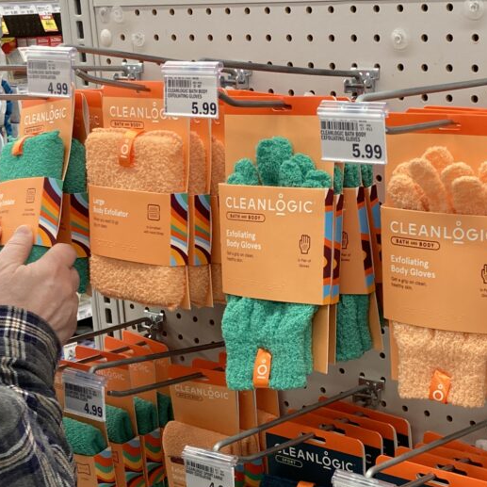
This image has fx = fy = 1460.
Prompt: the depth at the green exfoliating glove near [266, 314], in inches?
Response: ~47.7 in

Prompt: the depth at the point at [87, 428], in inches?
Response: ~55.7 in

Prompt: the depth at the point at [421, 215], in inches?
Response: ~44.1 in

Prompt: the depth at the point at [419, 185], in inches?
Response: ~44.1 in

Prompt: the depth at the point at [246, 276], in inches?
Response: ~47.5 in

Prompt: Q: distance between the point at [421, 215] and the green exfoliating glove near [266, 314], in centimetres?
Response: ~17.0 cm

